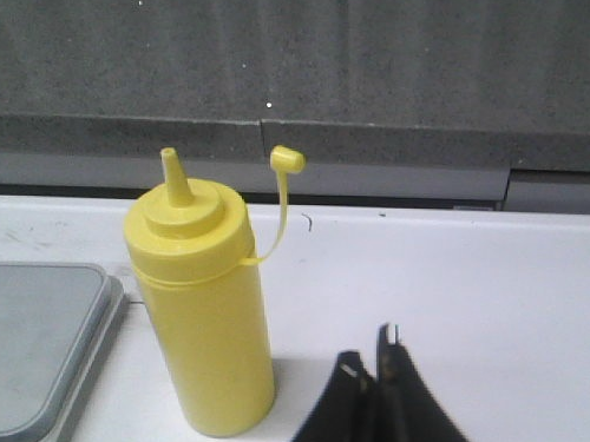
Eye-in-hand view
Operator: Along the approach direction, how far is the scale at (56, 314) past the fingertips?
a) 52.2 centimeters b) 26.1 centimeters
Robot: b)
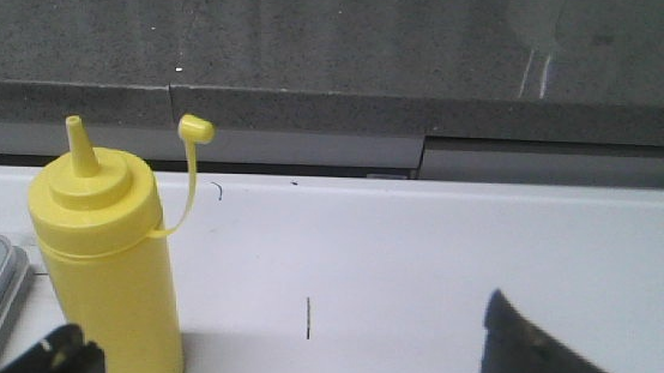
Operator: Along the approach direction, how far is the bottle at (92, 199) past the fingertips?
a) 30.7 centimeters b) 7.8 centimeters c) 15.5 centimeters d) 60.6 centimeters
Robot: c)
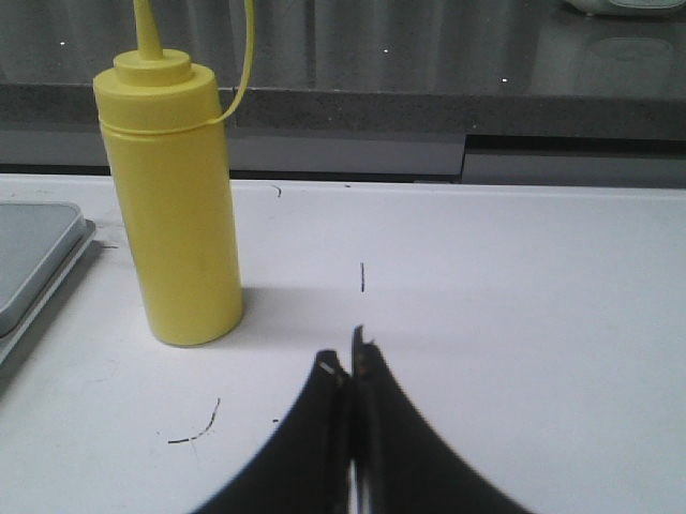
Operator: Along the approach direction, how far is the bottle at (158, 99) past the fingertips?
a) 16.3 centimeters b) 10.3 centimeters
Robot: a)
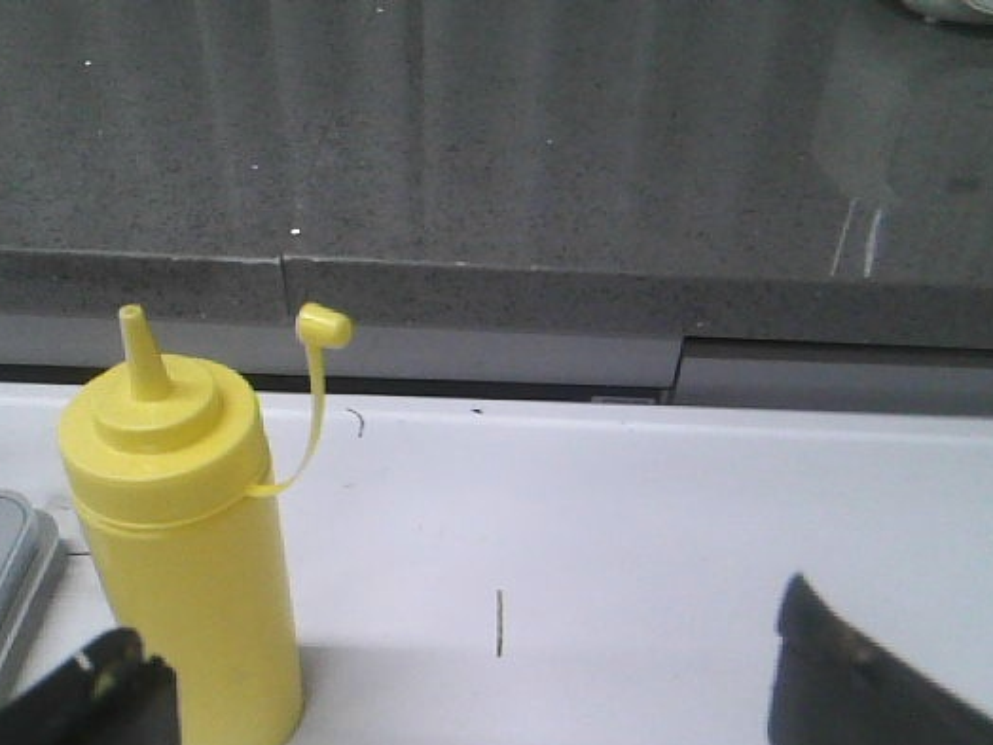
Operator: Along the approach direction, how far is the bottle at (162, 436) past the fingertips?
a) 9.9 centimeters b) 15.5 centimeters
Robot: b)
